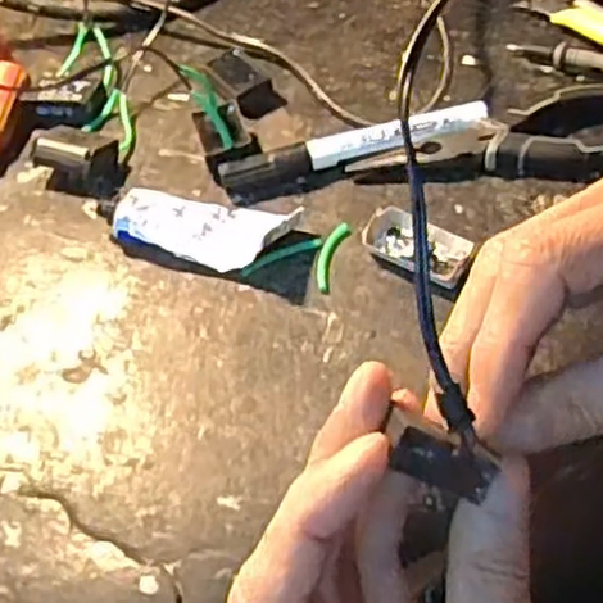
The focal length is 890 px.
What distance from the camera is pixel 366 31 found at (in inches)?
20.28

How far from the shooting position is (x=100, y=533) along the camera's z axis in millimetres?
343

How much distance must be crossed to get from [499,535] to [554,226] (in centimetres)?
8.4

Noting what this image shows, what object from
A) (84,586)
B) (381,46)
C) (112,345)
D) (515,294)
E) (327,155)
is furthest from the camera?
(381,46)

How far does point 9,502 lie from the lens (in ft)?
1.162

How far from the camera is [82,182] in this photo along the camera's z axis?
454mm

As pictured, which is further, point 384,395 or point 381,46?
point 381,46

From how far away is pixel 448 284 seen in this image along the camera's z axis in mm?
392

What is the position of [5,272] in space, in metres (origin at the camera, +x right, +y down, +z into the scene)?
(-0.134, -0.015, 0.423)

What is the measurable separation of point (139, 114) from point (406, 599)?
309 millimetres

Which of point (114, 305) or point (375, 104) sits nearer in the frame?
point (114, 305)

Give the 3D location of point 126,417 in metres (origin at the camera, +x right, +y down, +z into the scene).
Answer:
(-0.069, 0.045, 0.371)

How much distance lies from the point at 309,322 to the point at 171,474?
85mm

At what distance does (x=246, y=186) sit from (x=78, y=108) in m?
0.115

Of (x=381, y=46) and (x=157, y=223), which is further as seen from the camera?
(x=381, y=46)

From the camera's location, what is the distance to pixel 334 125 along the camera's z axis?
465 mm

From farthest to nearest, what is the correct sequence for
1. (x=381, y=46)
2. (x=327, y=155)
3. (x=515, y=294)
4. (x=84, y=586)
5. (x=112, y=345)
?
(x=381, y=46), (x=327, y=155), (x=112, y=345), (x=84, y=586), (x=515, y=294)

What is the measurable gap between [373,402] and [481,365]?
3.1 cm

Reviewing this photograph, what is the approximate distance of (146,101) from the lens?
0.495m

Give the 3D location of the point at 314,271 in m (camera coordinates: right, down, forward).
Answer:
(0.007, -0.014, 0.407)

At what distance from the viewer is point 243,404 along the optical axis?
370mm

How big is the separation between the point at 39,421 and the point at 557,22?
0.350 metres

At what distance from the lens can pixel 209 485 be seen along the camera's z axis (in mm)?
349
